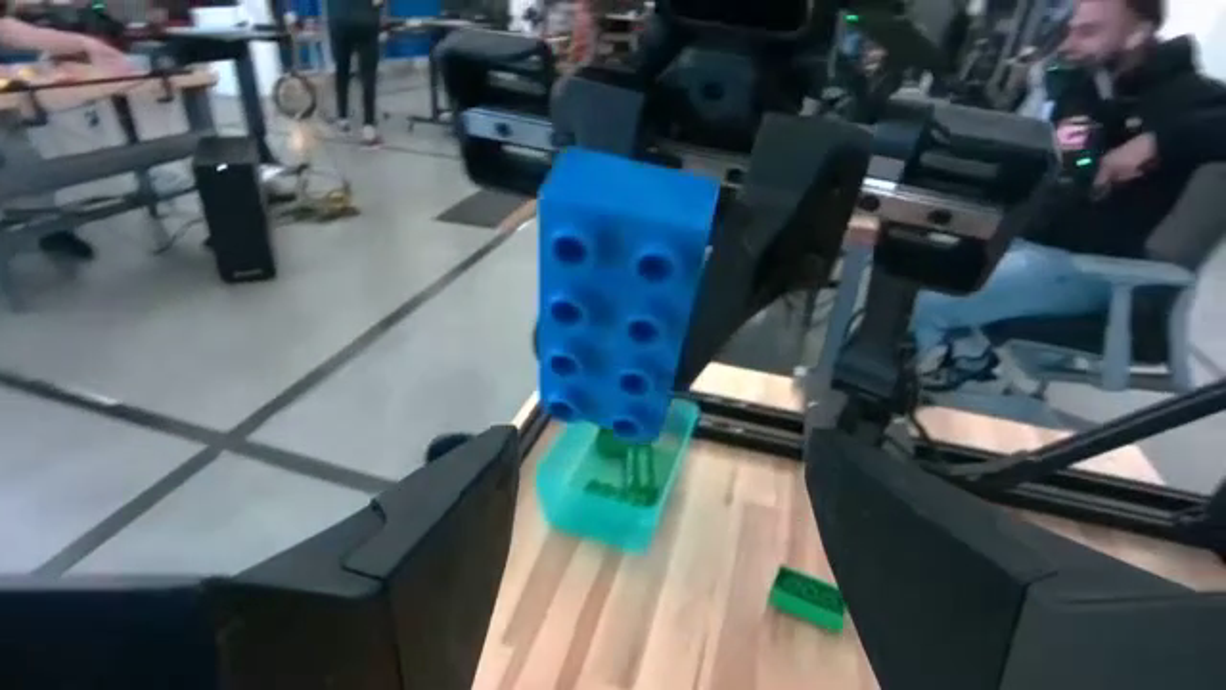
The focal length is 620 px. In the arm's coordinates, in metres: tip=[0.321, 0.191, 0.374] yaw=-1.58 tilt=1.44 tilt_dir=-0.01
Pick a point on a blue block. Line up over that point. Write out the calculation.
Blue block: pixel (613, 298)
Spot straight below the gripper: below the image
Error right in the image ≈ -0.011 m
Error up in the image ≈ 0.026 m
Image right, in the arm's axes = (cos(yaw), sin(yaw)) = (cos(-1.58), sin(-1.58)) = (-0.009, -1.000)
Image up, in the arm's axes = (-sin(yaw), cos(yaw)) = (1.000, -0.009)
Move = error right · image right + error up · image up = -0.011 · (-0.009, -1.000) + 0.026 · (1.000, -0.009) = (0.026, 0.011) m
New position = tip + move = (0.321, 0.191) + (0.026, 0.011) = (0.347, 0.202) m
Distance to move = √(0.026² + 0.011²) = 0.028 m
Already lined up (within 0.02 m)? 0.028 ≥ 0.02, so no
